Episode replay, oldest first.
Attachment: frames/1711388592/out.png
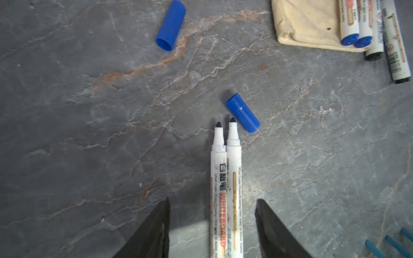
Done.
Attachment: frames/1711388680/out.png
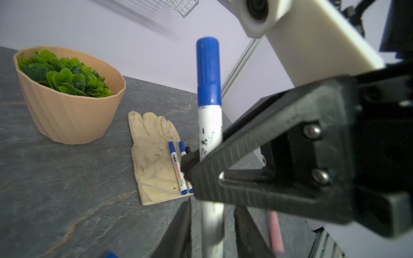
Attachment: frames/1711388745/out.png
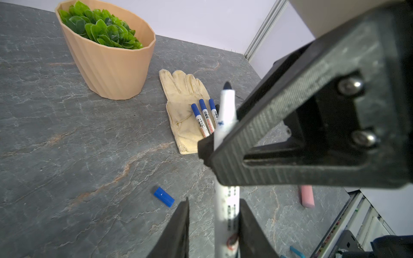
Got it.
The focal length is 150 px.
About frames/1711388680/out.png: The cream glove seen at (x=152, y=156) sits 11.1 inches from the gripper's fingertips.
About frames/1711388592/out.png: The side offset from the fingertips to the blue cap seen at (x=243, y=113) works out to 1.2 inches right.
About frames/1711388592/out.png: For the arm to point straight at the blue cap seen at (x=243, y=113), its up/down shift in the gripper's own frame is 1.7 inches up.
